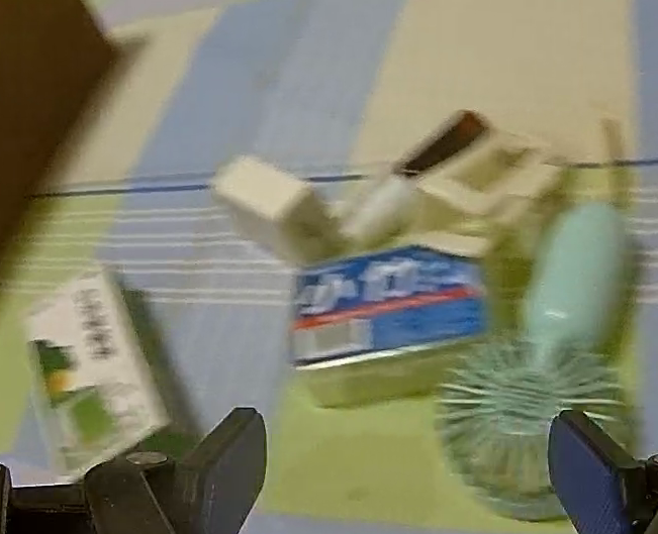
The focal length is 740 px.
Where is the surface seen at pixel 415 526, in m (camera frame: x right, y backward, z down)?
(0.031, -0.269, 0.097)

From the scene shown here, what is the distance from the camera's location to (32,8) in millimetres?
461

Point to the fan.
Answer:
[532,424]

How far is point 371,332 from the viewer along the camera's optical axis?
29.1cm

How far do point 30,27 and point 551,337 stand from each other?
0.39 meters

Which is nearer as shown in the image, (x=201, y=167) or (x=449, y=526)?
(x=449, y=526)

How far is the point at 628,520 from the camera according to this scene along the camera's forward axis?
3.57 inches

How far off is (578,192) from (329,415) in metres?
0.15

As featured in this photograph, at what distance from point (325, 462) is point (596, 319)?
4.76 inches

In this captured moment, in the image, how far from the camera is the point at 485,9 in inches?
16.94

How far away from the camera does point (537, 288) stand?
278 millimetres

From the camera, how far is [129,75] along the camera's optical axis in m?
0.53

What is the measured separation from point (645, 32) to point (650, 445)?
0.775ft

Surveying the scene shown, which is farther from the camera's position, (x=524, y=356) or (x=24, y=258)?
(x=24, y=258)

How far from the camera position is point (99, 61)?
1.729 ft

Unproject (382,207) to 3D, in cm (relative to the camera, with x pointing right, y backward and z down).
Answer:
(2.5, -34.6, -2.7)

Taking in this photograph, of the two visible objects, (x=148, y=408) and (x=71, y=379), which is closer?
(x=148, y=408)

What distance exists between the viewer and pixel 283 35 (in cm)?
48.5
